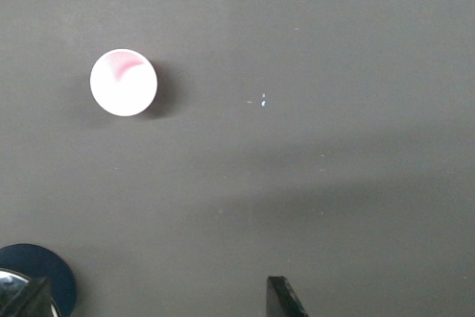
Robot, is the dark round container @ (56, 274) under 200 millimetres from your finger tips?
No.

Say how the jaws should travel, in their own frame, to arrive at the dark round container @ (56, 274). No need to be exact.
Left by 179 millimetres, down by 139 millimetres, forward by 374 millimetres.

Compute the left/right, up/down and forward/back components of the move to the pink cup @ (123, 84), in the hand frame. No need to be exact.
Left by 73 millimetres, up by 136 millimetres, forward by 357 millimetres.

